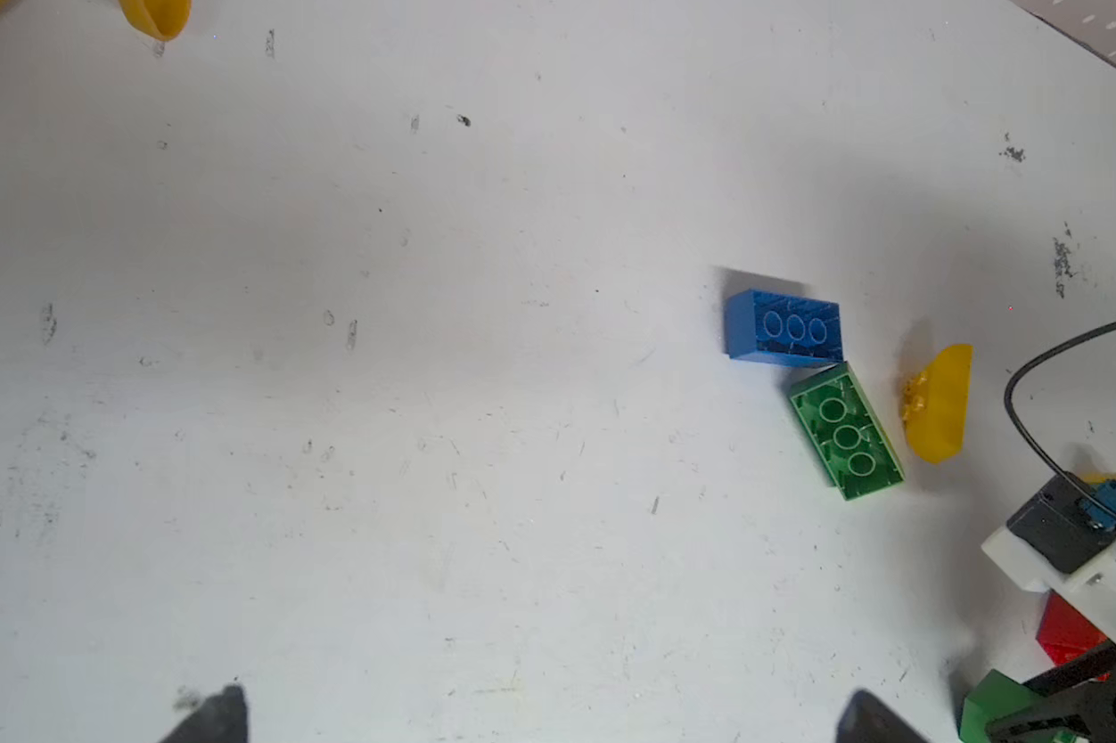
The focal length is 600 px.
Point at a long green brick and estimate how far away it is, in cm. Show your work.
Position in the image: (830, 401)
Endpoints: (816, 374), (875, 491)
Size in pixels = √((875 - 816)² + (491 - 374)²) = 131 px
Real size ≈ 7.0 cm
Depth = focal length × real size / size in pixels = 600 × 7.0 / 131 = 32.1 cm
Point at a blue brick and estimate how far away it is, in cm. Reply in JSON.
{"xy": [783, 330], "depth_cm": 31.3}
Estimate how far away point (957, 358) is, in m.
0.354
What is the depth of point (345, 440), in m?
0.235
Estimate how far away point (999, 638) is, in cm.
38.1
